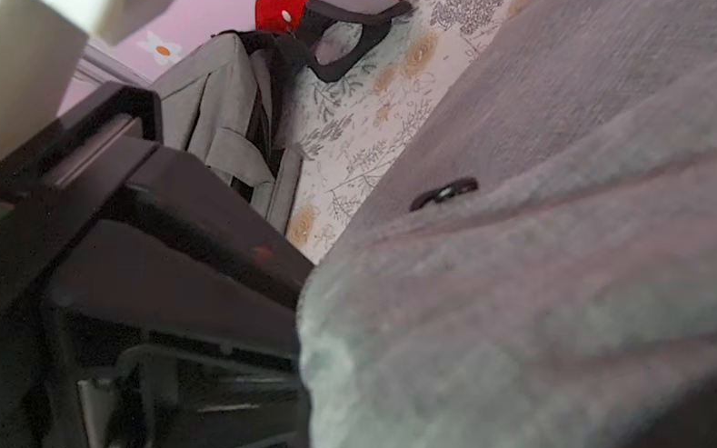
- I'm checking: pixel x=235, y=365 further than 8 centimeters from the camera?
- Yes.
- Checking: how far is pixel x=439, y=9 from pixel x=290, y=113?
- 21.4 centimeters.
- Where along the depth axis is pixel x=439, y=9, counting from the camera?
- 49.5 centimeters.
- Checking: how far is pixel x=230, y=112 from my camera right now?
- 59.8 centimeters.
